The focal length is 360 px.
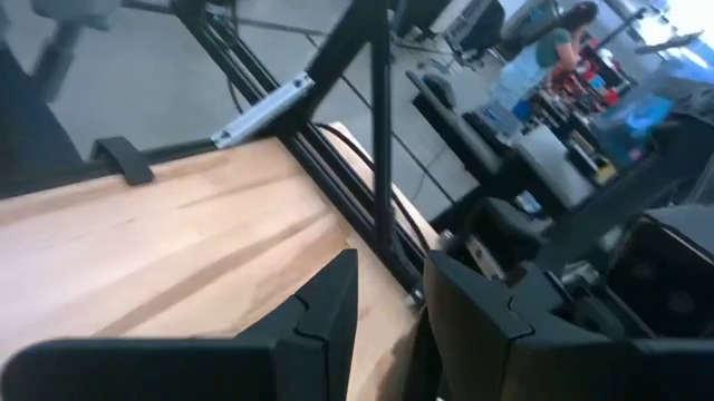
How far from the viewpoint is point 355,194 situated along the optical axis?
1.834 ft

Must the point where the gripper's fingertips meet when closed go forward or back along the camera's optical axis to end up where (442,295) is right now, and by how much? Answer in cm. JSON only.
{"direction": "back", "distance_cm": 2.0}

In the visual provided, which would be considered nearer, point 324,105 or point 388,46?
point 388,46

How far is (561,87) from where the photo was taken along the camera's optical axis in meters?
3.297

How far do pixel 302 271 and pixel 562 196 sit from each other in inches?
28.02

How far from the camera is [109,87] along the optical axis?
1374mm

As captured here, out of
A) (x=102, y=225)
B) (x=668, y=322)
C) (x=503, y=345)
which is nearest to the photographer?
(x=503, y=345)

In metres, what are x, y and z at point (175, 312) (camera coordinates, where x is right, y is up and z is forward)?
(-0.159, -0.096, 0.314)

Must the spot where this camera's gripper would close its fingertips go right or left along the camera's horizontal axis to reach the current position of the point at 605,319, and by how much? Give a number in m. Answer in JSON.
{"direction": "right", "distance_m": 0.098}

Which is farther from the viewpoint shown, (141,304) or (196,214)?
(196,214)

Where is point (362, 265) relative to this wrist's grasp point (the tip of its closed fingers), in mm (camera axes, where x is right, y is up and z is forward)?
(-7, -68, 389)

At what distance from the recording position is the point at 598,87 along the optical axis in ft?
10.621

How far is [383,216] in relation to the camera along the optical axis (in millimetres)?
513

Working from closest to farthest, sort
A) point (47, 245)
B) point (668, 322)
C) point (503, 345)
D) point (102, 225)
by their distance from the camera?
1. point (503, 345)
2. point (668, 322)
3. point (47, 245)
4. point (102, 225)

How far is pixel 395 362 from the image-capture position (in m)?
0.429

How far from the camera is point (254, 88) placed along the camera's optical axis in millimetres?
564

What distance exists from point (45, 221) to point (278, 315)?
332 mm

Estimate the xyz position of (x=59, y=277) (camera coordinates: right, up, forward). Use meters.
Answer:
(-0.230, -0.058, 0.277)

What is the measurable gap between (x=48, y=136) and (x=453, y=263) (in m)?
0.758

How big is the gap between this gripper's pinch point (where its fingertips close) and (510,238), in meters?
0.132

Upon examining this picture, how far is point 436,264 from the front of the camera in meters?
0.094

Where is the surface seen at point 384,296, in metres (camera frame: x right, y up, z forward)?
(0.033, -0.126, 0.487)

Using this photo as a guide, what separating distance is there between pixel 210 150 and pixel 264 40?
6.720 ft

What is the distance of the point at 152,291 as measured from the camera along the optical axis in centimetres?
31.3

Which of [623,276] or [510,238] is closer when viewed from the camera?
[623,276]

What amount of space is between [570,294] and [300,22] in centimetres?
290.1

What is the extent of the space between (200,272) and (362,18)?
0.319 metres
